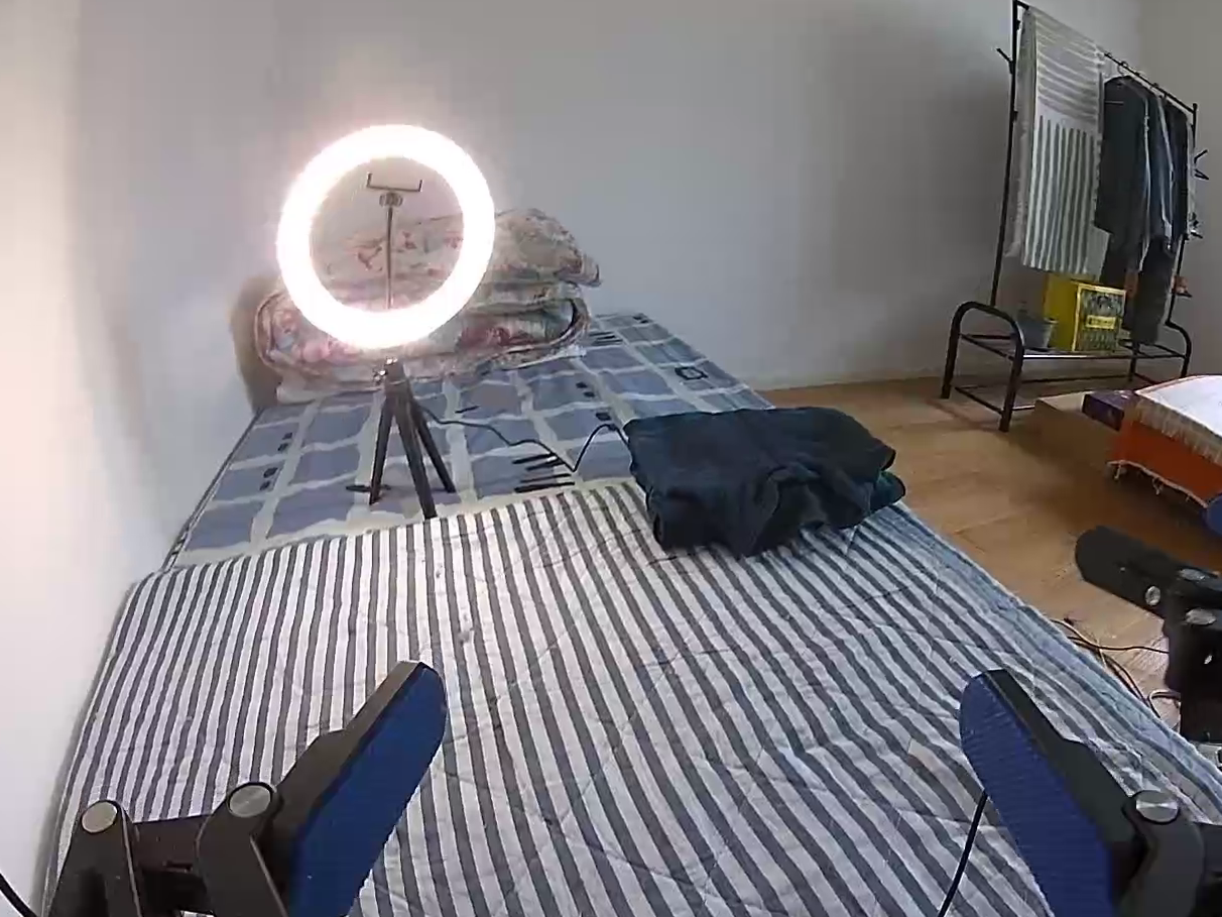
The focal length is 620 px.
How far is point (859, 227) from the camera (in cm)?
197.2
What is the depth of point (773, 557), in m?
0.695
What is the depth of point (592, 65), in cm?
140.7
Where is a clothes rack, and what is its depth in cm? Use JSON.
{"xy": [1097, 191], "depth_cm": 191.4}
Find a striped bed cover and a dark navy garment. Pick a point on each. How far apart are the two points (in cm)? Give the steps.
Striped bed cover: pixel (593, 665), depth ≈ 54.4 cm
Dark navy garment: pixel (761, 478), depth ≈ 71.8 cm
Gap in the image plane ≈ 24.4 cm
Depth gap = 71.8 − 54.4 = 17.4 cm
Distance = √(gap in the image plane² + depth gap²) = √(24.4² + 17.4²) = 30.0 cm
